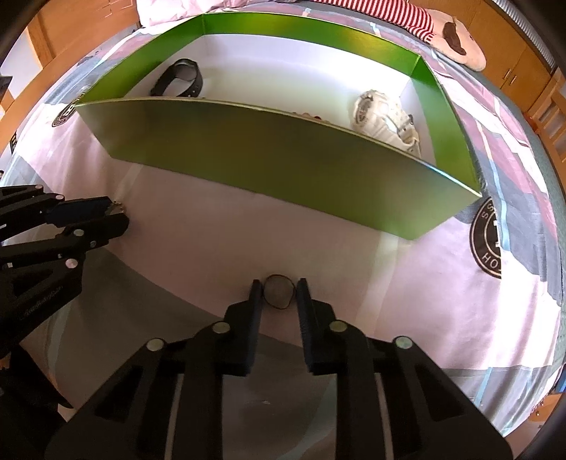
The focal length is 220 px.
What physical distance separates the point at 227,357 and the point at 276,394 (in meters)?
0.067

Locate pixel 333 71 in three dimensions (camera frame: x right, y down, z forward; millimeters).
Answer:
(67, -197, 211)

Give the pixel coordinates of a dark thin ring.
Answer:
(279, 292)

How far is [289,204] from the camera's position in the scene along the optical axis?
0.146 m

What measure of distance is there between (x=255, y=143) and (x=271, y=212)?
0.053 m

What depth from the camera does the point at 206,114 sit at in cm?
8.8

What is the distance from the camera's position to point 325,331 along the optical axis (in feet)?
0.251

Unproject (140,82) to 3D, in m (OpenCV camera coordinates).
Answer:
(-0.138, -0.147, 0.145)

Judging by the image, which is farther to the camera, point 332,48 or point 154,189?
point 332,48

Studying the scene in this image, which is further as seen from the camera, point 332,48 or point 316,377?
point 332,48

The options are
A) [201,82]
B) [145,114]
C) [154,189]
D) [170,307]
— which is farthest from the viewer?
[201,82]

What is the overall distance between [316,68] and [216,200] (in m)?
0.213

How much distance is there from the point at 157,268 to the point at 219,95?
0.570 feet

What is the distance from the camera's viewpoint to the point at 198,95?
176mm

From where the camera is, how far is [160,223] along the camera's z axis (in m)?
0.136

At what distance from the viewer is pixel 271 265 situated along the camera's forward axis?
131 mm

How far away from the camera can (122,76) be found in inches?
4.72

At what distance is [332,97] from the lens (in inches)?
7.64
